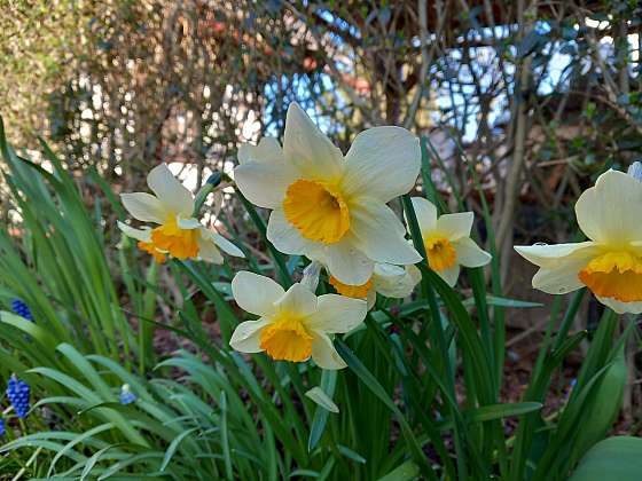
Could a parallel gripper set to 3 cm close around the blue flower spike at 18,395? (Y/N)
Y.
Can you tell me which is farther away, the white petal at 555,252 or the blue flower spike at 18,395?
The blue flower spike.
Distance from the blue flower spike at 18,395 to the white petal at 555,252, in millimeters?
512 mm.
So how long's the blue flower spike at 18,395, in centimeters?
3.6 cm.
